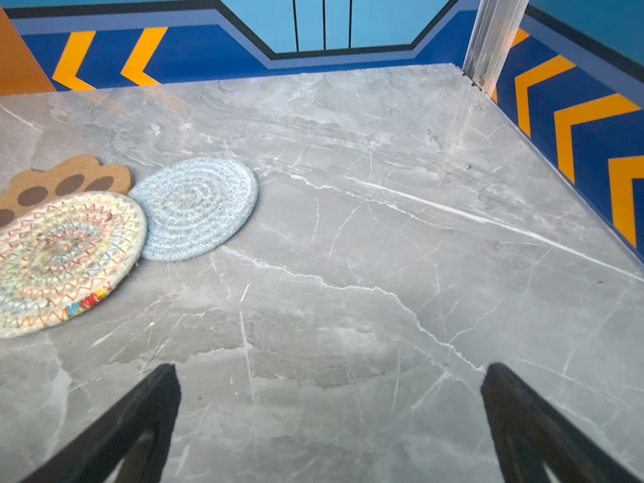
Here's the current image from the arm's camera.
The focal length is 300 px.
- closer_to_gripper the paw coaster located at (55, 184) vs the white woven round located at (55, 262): white woven round
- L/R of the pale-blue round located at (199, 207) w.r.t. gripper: left
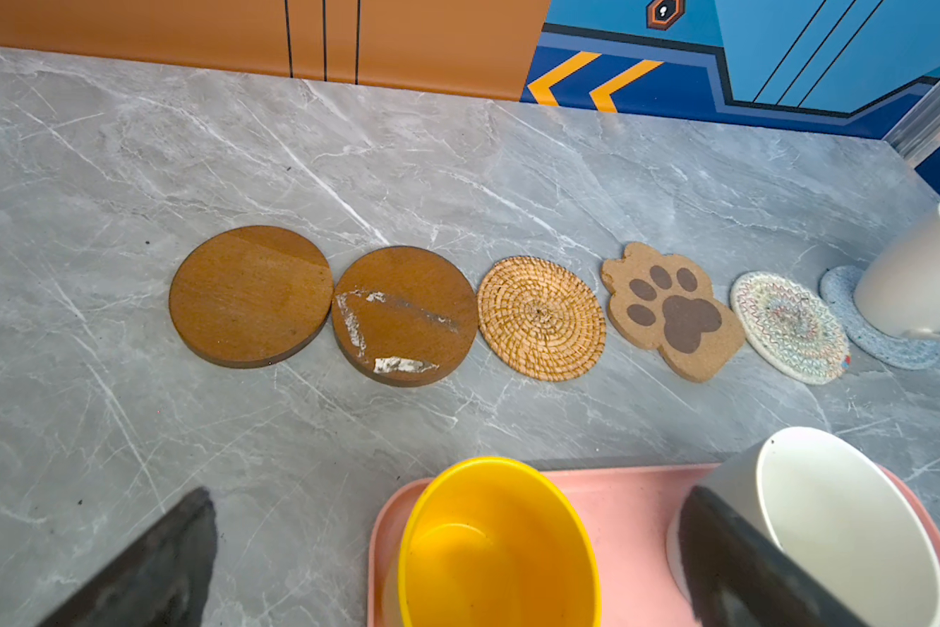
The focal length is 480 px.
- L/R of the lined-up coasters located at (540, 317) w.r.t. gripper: right
